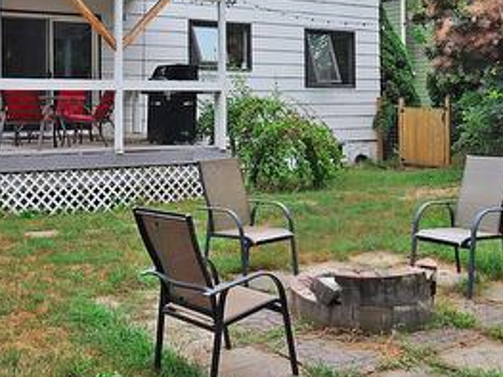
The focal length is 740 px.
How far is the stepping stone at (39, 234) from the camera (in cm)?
800.0
